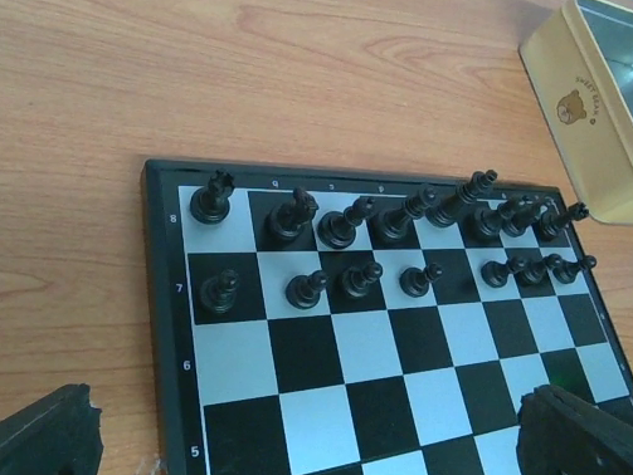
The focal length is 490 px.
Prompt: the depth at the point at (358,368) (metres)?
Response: 0.222

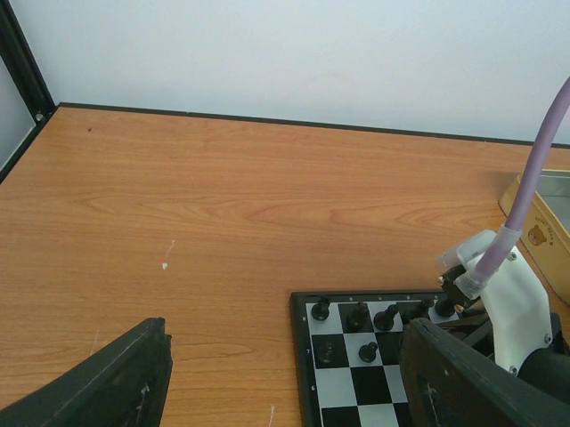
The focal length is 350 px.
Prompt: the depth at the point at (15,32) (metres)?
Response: 0.491

